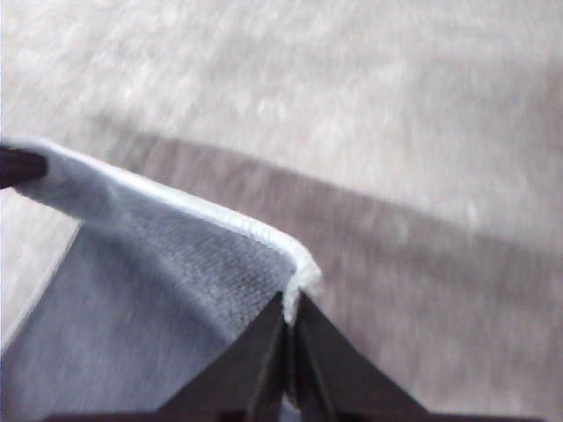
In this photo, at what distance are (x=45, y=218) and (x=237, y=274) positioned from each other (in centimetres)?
20.3

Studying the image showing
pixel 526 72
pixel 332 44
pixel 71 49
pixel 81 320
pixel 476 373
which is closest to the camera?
pixel 476 373

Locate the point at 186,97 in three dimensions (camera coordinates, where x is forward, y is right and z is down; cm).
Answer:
(26.0, -6.7, -7.4)

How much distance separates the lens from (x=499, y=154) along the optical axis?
161 millimetres

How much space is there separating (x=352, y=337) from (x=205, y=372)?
3.92 inches

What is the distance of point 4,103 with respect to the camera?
383mm

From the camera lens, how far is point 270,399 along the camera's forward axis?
0.085 metres

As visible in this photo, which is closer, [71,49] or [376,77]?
[376,77]

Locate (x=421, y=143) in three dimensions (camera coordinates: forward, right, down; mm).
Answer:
(177, 59, -29)

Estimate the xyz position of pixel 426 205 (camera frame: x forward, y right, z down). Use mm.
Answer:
(168, 58, -2)

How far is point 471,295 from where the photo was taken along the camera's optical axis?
151 mm

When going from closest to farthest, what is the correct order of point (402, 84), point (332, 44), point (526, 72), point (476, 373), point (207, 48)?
point (476, 373), point (526, 72), point (402, 84), point (332, 44), point (207, 48)

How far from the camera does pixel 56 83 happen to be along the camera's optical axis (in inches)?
13.62

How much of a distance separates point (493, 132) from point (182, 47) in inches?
8.29

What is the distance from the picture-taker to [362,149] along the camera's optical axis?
7.46 inches

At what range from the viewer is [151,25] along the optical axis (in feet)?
0.995

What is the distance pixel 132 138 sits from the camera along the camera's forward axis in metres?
0.273

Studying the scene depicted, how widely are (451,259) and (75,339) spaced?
8.39 inches

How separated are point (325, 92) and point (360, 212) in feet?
0.231

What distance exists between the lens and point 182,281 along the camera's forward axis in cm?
20.0

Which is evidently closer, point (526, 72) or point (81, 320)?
point (526, 72)

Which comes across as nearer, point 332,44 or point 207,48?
point 332,44

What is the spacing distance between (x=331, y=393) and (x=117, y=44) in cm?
33.0
